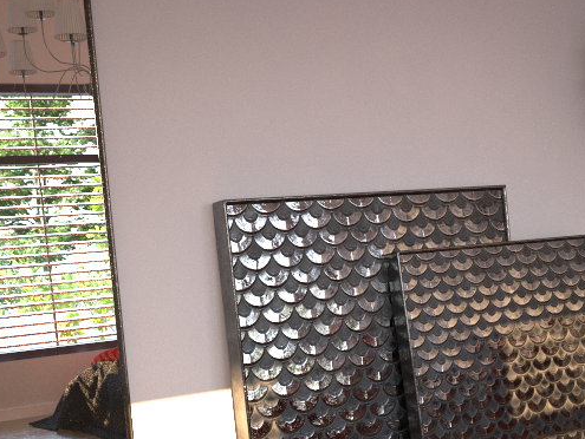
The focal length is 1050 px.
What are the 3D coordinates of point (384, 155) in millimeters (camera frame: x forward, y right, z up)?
(4098, 358, 247)

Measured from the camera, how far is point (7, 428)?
3.38 meters

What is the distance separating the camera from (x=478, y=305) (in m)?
4.04

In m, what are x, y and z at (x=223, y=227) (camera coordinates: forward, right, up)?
(3.68, -0.24, -0.03)

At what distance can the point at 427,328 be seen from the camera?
392 cm

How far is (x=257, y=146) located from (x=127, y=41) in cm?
57

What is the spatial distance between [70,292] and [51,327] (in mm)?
132

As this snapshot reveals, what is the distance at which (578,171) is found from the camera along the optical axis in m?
4.55

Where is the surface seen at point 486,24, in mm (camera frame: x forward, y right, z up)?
(4350, 793, 793)

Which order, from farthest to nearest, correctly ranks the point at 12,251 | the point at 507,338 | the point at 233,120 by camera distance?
the point at 507,338 > the point at 233,120 > the point at 12,251

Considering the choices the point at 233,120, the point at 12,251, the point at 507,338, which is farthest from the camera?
the point at 507,338

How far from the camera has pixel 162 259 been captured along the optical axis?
3.66 metres

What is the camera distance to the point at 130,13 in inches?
144

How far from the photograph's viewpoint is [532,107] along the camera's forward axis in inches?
175

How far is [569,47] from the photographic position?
4551 mm

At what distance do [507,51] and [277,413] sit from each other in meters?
1.82

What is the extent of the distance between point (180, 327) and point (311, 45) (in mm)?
1156

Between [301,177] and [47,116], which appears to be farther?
[301,177]

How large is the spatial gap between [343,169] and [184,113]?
2.14 ft

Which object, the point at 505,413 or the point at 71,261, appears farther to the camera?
the point at 505,413

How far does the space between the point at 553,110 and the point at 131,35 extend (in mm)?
1861

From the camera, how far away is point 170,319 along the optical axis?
366 centimetres
